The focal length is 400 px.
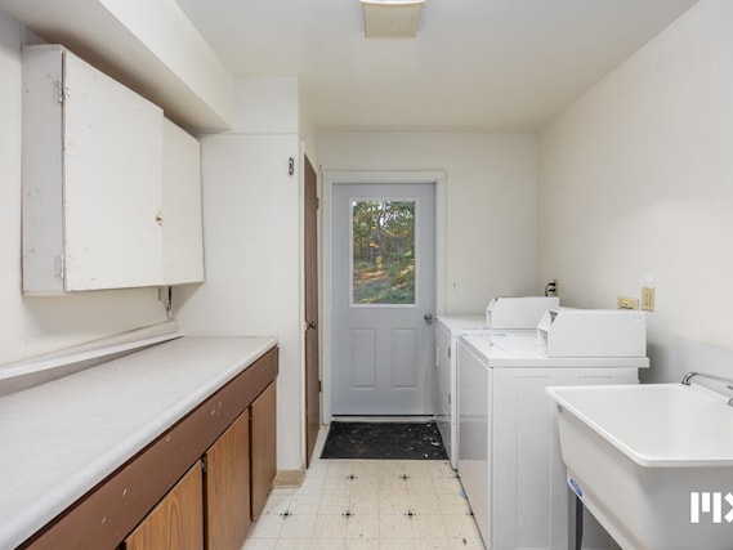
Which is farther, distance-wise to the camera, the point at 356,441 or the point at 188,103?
the point at 356,441

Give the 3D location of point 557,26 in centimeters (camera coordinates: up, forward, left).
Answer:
(111, 179, -85)

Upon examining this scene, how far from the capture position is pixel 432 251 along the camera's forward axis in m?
3.36

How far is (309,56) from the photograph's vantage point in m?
2.06

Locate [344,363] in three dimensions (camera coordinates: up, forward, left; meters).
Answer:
(-0.75, 3.40, 0.19)

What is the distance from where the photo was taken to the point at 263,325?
7.68 ft

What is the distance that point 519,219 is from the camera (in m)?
3.28

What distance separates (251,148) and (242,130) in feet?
0.39

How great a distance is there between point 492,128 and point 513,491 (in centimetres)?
253

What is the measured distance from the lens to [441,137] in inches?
128

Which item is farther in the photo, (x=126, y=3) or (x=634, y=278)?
(x=634, y=278)

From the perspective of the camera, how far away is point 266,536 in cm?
194

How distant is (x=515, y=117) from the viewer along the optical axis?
9.56 feet

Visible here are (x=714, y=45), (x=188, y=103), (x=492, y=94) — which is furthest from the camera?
(x=492, y=94)

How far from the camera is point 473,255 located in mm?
3270

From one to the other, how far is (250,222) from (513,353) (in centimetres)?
158

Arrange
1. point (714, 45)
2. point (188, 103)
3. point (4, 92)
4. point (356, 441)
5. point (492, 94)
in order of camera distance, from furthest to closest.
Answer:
1. point (356, 441)
2. point (492, 94)
3. point (188, 103)
4. point (714, 45)
5. point (4, 92)

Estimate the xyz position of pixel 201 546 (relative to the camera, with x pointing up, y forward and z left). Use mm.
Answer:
(-915, 1355, 555)

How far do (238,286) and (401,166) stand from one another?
167cm

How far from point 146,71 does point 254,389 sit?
145 cm

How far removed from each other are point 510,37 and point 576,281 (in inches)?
60.2

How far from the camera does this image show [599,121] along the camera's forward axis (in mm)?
2333

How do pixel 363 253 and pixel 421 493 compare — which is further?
pixel 363 253
